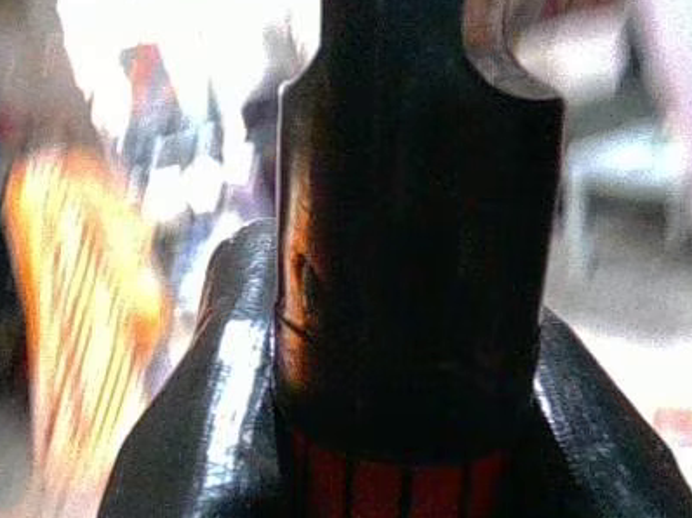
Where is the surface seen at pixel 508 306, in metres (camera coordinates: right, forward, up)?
(0.013, 0.056, -0.004)

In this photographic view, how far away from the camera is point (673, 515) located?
5.7 cm

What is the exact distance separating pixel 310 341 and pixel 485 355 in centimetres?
1.4

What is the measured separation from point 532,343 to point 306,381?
0.019 metres

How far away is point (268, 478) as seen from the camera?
5.6cm

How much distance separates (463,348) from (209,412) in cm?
2.1

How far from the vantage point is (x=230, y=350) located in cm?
6.4

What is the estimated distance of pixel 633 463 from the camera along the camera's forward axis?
0.191ft

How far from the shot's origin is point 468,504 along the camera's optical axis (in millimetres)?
60

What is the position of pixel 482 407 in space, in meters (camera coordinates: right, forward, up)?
(0.011, 0.058, -0.012)

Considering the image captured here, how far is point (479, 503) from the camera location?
0.199 feet

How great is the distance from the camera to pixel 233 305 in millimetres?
71

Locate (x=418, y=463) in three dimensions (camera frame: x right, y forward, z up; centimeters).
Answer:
(0.6, 5.8, -1.7)

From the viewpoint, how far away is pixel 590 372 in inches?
2.52

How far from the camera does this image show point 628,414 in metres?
0.062
